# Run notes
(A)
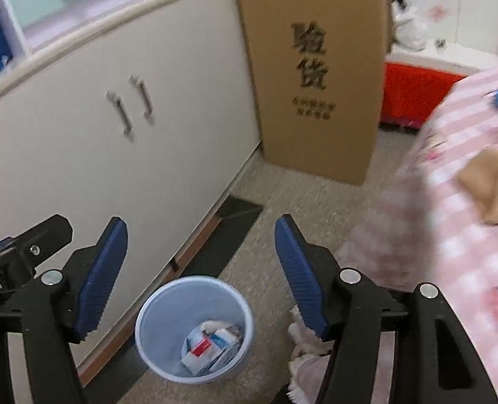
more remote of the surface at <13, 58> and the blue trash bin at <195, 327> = the blue trash bin at <195, 327>
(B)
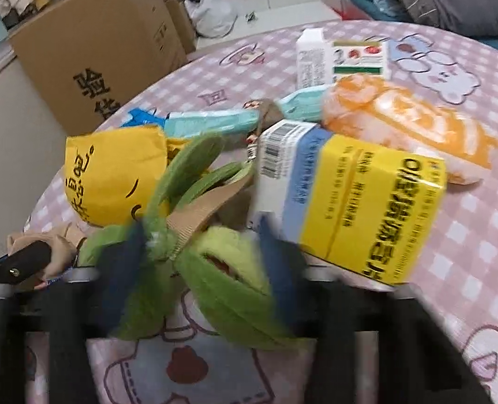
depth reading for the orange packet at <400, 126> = 13cm
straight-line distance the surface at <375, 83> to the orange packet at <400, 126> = 3cm
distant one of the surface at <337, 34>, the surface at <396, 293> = the surface at <337, 34>
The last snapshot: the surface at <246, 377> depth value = 12cm
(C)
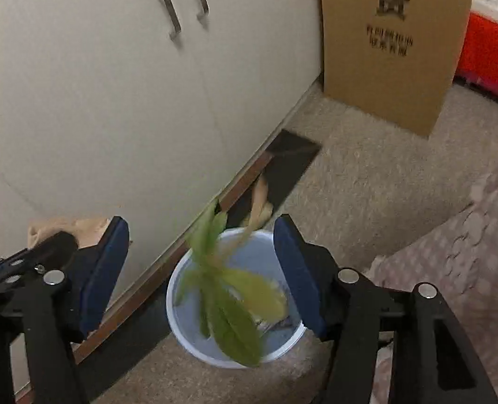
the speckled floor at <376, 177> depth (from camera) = 81cm
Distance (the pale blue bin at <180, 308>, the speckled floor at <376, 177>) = 65cm
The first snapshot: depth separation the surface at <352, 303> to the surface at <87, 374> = 60cm
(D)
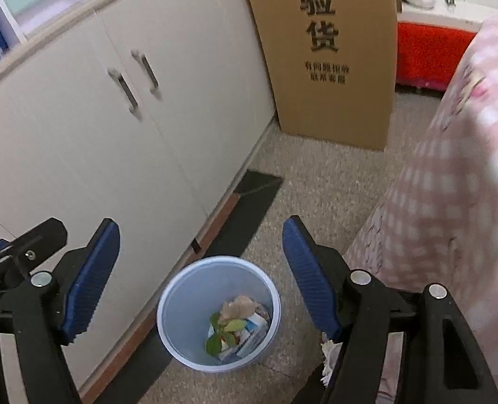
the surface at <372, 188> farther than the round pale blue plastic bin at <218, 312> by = 16cm
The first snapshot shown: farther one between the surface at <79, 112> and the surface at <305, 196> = the surface at <305, 196>
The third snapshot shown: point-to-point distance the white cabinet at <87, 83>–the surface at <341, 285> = 39cm
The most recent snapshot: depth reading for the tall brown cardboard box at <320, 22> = 69cm
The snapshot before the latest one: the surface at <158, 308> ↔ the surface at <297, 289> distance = 72cm
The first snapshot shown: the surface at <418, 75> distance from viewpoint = 95cm
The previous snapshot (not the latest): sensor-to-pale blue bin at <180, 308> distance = 49cm
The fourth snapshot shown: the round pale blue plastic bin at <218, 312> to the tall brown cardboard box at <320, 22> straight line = 85cm
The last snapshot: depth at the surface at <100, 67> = 43cm
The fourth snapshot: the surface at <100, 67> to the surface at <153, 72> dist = 14cm
